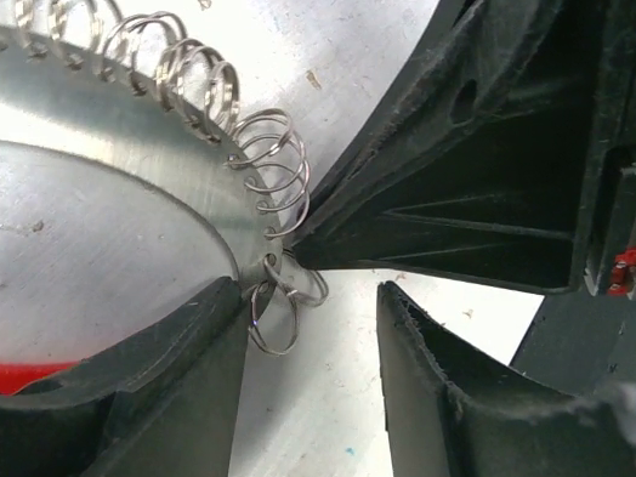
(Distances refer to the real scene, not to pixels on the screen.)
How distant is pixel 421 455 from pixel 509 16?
7.1cm

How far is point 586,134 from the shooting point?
9.6 centimetres

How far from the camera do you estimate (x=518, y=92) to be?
0.093 metres

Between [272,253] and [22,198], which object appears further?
[272,253]

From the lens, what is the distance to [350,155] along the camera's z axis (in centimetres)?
14.7

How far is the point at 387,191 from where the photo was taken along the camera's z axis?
0.127 metres

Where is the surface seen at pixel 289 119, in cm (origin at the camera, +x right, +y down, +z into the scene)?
(-0.9, -3.9, 17.2)

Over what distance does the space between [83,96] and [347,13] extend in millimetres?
99

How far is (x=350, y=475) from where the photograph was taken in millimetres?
182

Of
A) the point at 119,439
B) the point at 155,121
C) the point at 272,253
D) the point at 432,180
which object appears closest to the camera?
the point at 119,439

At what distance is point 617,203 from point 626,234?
12 millimetres

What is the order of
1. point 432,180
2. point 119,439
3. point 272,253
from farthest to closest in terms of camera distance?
point 272,253
point 432,180
point 119,439

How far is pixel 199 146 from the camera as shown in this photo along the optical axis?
15.4cm

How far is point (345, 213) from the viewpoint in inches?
5.38

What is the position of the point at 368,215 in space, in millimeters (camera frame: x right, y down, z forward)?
(13, -6, 135)

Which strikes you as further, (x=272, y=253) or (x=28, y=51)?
(x=272, y=253)

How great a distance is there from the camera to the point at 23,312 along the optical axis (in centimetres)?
12.7

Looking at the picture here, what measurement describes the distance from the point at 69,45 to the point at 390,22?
118 mm

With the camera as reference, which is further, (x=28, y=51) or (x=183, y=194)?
(x=183, y=194)

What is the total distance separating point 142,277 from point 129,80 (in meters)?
0.054

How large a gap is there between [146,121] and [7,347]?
67 millimetres

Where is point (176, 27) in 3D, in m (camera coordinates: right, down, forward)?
(-0.041, -0.061, 0.151)

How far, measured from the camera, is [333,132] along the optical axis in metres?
0.182
